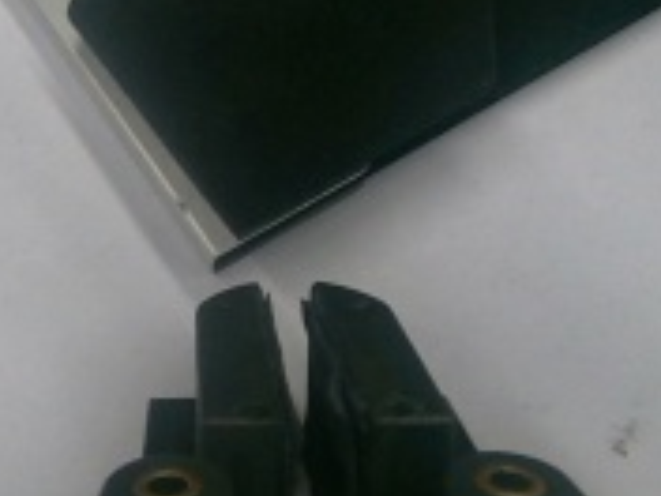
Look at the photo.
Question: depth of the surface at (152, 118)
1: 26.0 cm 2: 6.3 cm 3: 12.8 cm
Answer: 3

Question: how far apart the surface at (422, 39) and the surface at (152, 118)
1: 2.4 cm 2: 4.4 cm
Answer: 2

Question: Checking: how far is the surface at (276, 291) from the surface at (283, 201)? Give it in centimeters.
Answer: 1.4 cm

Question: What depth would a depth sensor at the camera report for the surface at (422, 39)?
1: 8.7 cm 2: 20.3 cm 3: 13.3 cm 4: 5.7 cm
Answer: 3

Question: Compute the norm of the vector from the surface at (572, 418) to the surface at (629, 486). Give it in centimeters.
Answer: 1.1 cm

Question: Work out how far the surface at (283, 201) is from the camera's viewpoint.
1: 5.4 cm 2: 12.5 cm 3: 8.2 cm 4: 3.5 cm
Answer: 2

